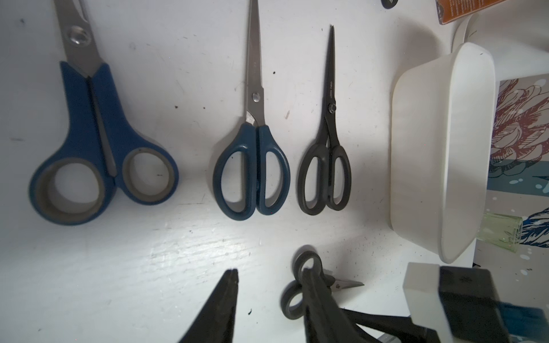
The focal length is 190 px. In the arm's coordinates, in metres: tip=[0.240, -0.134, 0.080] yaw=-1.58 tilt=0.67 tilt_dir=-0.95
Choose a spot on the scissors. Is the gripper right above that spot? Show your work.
Scissors: at (101, 144)
Going straight down, the gripper lands at: (224, 228)
Offset right in the picture ≈ -0.071 m
Offset up in the picture ≈ 0.062 m
Picture right, in the arm's axes = (cos(yaw), sin(yaw)) = (cos(-1.58), sin(-1.58)) = (-0.009, -1.000)
Picture up, in the arm's axes = (-sin(yaw), cos(yaw)) = (1.000, -0.009)
Move = offset right × picture right + offset up × picture up = -0.071 × (-0.009, -1.000) + 0.062 × (1.000, -0.009) = (0.063, 0.070) m
New position = tip + move = (0.240, -0.134) + (0.063, 0.070) = (0.303, -0.064) m
Distance to move = √(0.063² + 0.070²) = 0.094 m
Lined up (within 0.02 m)? 0.094 ≥ 0.02, so no
